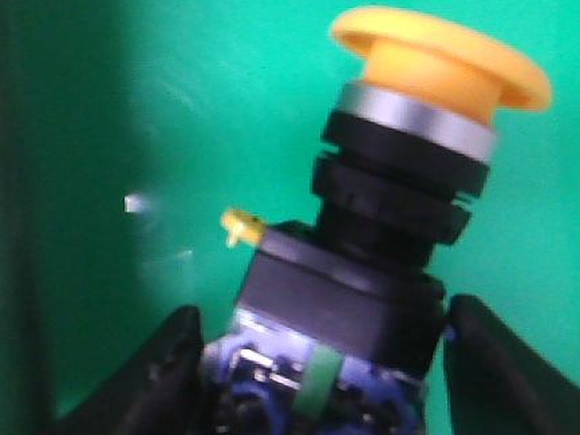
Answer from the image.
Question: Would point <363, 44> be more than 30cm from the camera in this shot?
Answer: No.

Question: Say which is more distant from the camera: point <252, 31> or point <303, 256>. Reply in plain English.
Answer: Farther: point <252, 31>

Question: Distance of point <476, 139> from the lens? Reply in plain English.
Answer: I'd estimate 10.1cm.

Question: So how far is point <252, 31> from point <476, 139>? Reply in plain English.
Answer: Looks like 8.6cm.

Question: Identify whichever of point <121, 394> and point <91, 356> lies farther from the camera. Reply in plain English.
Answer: Point <91, 356>, by depth.

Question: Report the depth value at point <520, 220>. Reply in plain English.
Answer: Roughly 18.1cm from the viewpoint.

